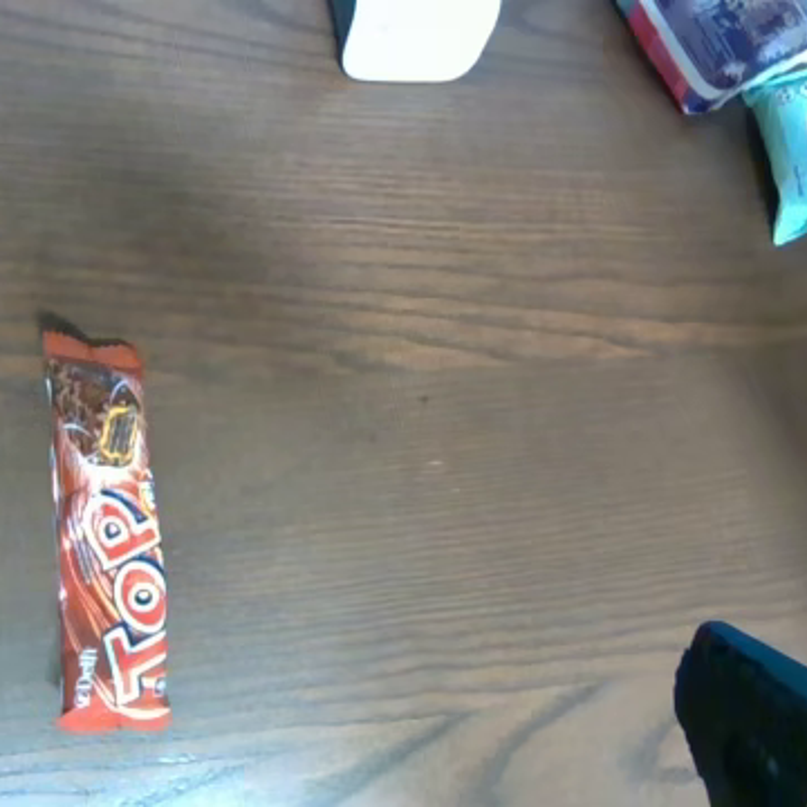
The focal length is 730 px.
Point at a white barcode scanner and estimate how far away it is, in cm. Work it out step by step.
Location: (413, 41)
Endpoints: (339, 41), (485, 41)
Size in pixels = 485 - 339 = 146 px
True size: about 8.8 cm
Distance from the camera = focal length * true size / size in pixels = 730 * 8.8 / 146 = 44.0 cm
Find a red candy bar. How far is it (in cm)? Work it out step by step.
Location: (108, 536)
Endpoints: (99, 344), (115, 729)
Size in pixels = sqrt((115 - 99)^2 + (729 - 344)^2) = 385 px
True size: about 17.5 cm
Distance from the camera = focal length * true size / size in pixels = 730 * 17.5 / 385 = 33.2 cm
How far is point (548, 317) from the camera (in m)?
0.44
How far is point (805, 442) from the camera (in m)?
0.47
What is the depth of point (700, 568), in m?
0.42
